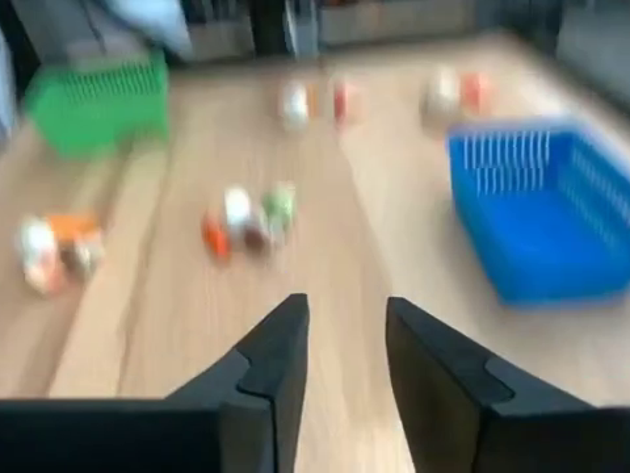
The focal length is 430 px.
Can you measure the point at x=46, y=87 to the blue basket at x=561, y=209, in cm? Digits only. 57.4
Is the point at x=366, y=129 nearer the camera than the point at x=292, y=189, or is it the reverse? point at x=292, y=189
Compute the depth of the blue basket at x=561, y=209 in camera coordinates. Report lengths in cm. Digits only. 35.4
Compare the depth of the point at x=547, y=283 and the point at x=146, y=130; which is closer to the camera? point at x=547, y=283
Check whether the distance from the camera to the point at x=263, y=53 is below 200 cm. yes
How much distance separates the camera from the point at x=517, y=262, in cm? Digits only. 25.6
Find the distance between the point at x=46, y=87 and the camera. Report lengths in cm. Digits only. 50.7
